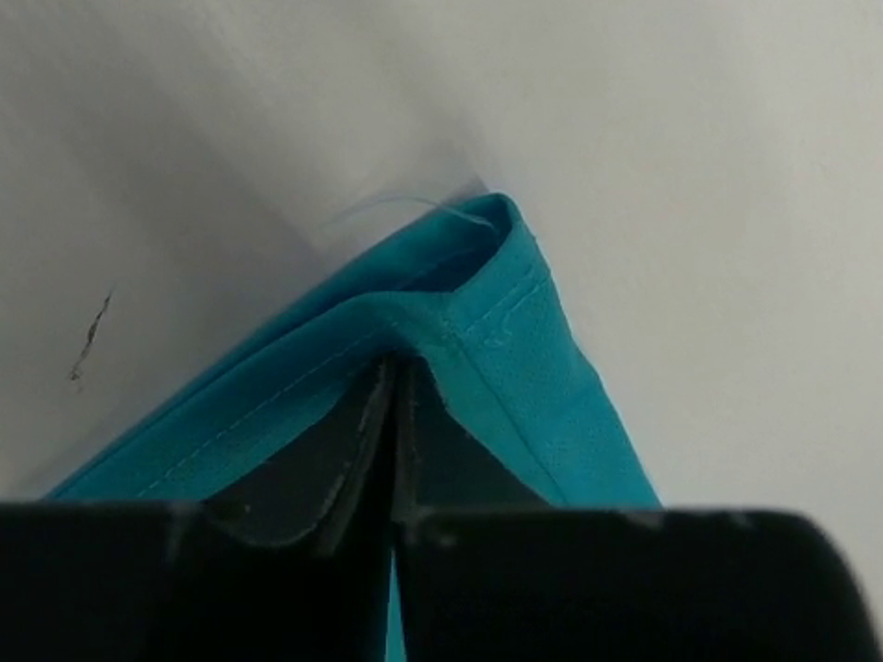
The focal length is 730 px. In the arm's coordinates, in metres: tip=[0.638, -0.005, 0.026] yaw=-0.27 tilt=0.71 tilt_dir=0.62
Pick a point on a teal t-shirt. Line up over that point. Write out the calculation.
Teal t-shirt: pixel (486, 323)
Going straight down, the gripper lands at: (392, 359)
Error right in the picture ≈ 0.019 m
Error up in the picture ≈ 0.007 m
Picture right, in the arm's axes = (cos(yaw), sin(yaw)) = (cos(-0.27), sin(-0.27)) = (0.964, -0.267)
Picture up, in the arm's axes = (-sin(yaw), cos(yaw)) = (0.267, 0.964)
Move = error right × picture right + error up × picture up = 0.019 × (0.964, -0.267) + 0.007 × (0.267, 0.964) = (0.020, 0.002) m
Goal = tip + move = (0.638, -0.005) + (0.020, 0.002) = (0.658, -0.003) m
Length of the move = √(0.020² + 0.002²) = 0.02010 m
Lined up before the move (within 0.02 m)? 0.02010 ≥ 0.02, so no
